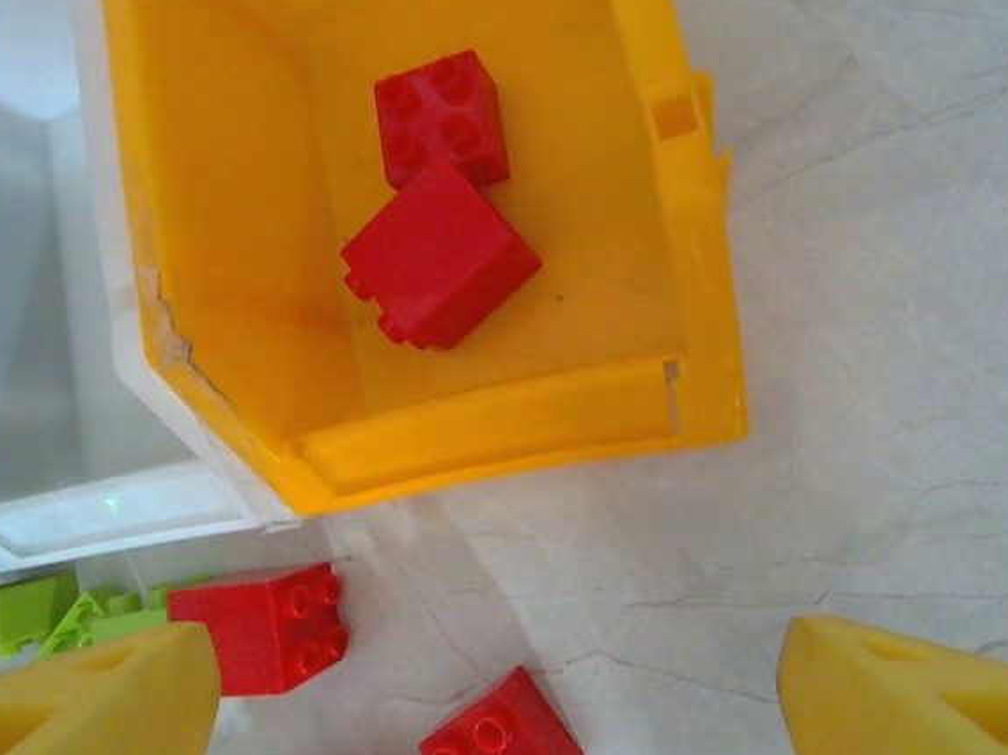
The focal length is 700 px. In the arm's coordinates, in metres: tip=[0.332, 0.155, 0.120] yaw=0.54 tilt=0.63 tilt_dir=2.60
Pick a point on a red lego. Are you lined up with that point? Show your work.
Red lego: pixel (440, 257)
Spot straight below the gripper: (617, 550)
Error right in the image: about -0.038 m
Error up in the image: about 0.077 m
Image right, in the arm's axes = (cos(yaw), sin(yaw)) = (cos(0.54), sin(0.54)) = (0.858, 0.514)
Image up, in the arm's axes = (-sin(yaw), cos(yaw)) = (-0.514, 0.858)
Move = error right * image right + error up * image up = -0.038 * (0.858, 0.514) + 0.077 * (-0.514, 0.858) = (-0.072, 0.047) m
Goal = tip + move = (0.332, 0.155) + (-0.072, 0.047) = (0.260, 0.202) m
Length of the move = sqrt((-0.072)^2 + 0.047^2) = 0.086 m
Lined up (within 0.02 m)? 0.086 >= 0.02, so no
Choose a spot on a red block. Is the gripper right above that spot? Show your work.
Red block: pixel (440, 108)
Spot straight below the gripper: (617, 550)
Error right in the image: about -0.042 m
Error up in the image: about 0.123 m
Image right, in the arm's axes = (cos(yaw), sin(yaw)) = (cos(0.54), sin(0.54)) = (0.858, 0.514)
Image up, in the arm's axes = (-sin(yaw), cos(yaw)) = (-0.514, 0.858)
Move = error right * image right + error up * image up = -0.042 * (0.858, 0.514) + 0.123 * (-0.514, 0.858) = (-0.099, 0.084) m
Goal = tip + move = (0.332, 0.155) + (-0.099, 0.084) = (0.233, 0.239) m
Length of the move = sqrt((-0.099)^2 + 0.084^2) = 0.130 m
Lined up (within 0.02 m)? 0.130 >= 0.02, so no
